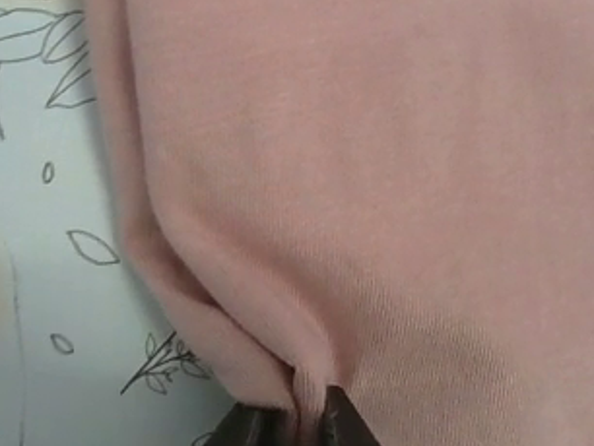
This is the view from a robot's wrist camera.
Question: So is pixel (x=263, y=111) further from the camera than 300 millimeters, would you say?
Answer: No

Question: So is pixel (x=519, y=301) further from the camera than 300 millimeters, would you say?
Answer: No

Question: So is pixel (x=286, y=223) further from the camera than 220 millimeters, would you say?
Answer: No

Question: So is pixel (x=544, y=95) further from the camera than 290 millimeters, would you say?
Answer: No

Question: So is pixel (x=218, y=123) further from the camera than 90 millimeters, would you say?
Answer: Yes

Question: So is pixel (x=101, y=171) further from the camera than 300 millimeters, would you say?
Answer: No

